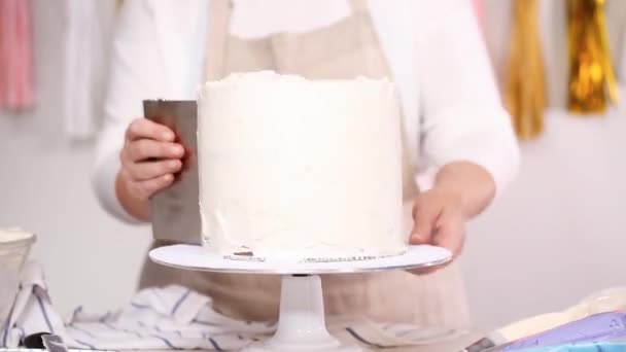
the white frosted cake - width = 0.21 m
